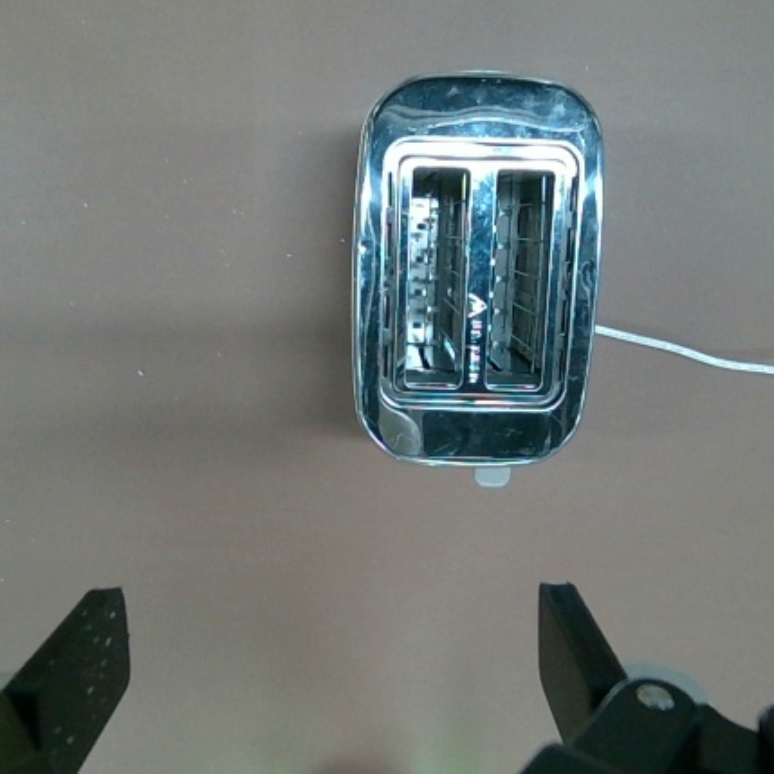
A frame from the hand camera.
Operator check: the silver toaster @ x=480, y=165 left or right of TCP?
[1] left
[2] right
2
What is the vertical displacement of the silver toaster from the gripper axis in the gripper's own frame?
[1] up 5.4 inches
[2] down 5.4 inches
1
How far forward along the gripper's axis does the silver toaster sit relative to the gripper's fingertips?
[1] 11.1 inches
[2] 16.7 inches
1
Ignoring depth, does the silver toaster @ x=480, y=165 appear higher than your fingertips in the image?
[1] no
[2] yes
2
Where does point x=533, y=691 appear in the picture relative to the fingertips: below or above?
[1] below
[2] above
1
